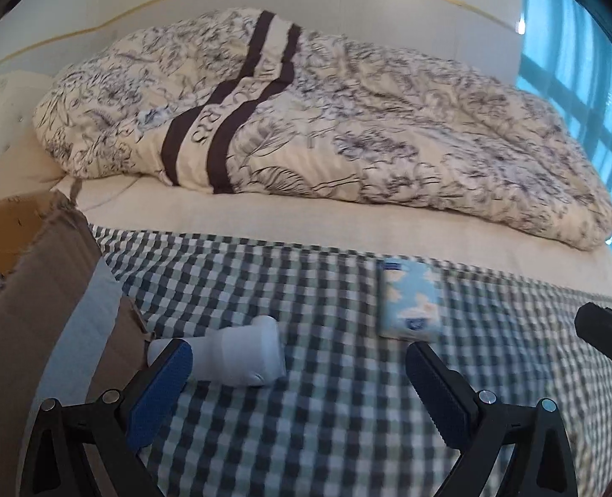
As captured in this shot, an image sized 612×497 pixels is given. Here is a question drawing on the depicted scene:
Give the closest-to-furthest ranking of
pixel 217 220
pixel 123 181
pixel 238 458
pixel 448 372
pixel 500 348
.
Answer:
pixel 448 372 < pixel 238 458 < pixel 500 348 < pixel 217 220 < pixel 123 181

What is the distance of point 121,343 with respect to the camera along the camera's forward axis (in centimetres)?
11.2

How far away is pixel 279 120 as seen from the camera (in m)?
0.37

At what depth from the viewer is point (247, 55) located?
471mm

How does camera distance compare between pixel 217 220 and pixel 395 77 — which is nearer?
pixel 217 220

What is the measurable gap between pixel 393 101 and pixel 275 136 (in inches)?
12.51

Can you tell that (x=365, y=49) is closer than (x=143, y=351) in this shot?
No

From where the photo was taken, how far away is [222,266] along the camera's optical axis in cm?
24.2

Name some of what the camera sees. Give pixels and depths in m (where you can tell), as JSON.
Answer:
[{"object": "checked cloth", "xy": [328, 421], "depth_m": 0.145}, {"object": "cardboard box", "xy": [50, 299]}, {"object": "white bottle", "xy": [237, 354], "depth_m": 0.147}, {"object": "pale blue tissue pack", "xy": [409, 302], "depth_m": 0.196}]

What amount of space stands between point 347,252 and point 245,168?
0.18 meters

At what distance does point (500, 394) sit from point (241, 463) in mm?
211

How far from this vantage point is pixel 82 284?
0.277 feet

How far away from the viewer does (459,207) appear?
1.054 feet

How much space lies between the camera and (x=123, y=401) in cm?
5.5

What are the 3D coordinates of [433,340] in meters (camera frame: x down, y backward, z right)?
(0.075, -0.190, 0.108)

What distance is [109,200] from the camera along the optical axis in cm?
35.0

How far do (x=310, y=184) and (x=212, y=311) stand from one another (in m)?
0.20

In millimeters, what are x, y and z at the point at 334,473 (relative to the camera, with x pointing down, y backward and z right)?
(140, -116, 19)
